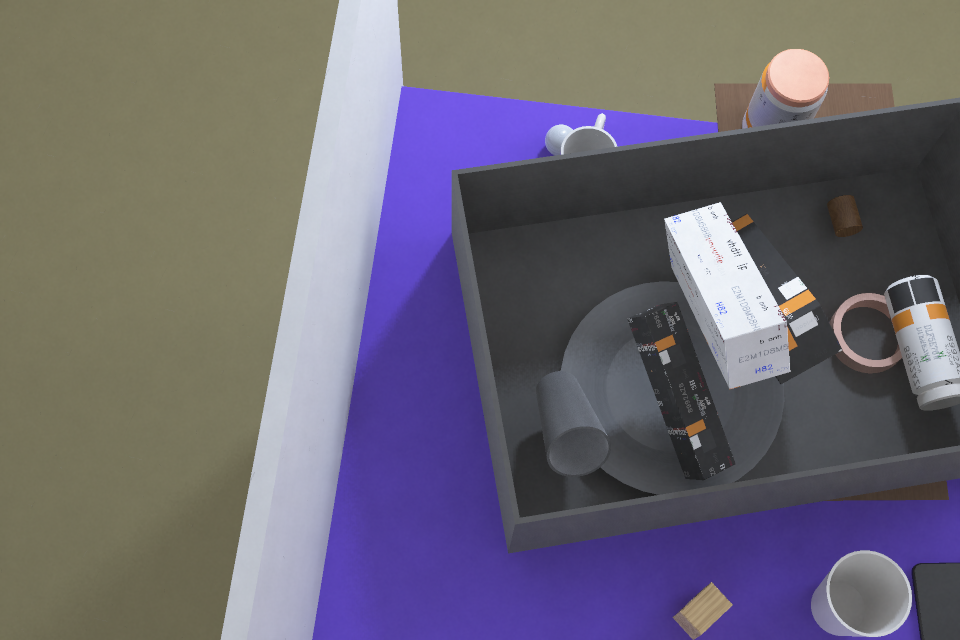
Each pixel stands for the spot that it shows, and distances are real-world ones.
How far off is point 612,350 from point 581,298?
3.01 inches

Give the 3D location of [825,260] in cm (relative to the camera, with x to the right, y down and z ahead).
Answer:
(42.4, -7.3, 157.6)

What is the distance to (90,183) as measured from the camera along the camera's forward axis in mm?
2508

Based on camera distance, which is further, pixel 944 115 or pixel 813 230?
pixel 813 230

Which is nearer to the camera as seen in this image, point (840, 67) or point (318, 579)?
point (318, 579)

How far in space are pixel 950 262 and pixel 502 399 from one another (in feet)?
1.887

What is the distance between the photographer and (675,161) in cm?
148.5

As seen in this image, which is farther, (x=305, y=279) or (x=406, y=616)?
(x=406, y=616)

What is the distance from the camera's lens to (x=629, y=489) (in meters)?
1.474

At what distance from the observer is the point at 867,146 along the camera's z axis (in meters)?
1.536

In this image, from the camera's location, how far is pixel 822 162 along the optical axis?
155.8 cm

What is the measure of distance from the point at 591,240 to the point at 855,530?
46.0 cm

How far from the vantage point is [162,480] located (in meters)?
2.310

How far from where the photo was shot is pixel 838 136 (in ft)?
4.909

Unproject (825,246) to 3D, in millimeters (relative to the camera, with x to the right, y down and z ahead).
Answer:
(426, -91, 1583)

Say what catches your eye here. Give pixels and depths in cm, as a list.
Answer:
- box (681, 391): 141.7 cm
- jar (925, 340): 145.5 cm

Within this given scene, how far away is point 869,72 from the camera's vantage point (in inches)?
103.49

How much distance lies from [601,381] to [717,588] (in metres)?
0.274
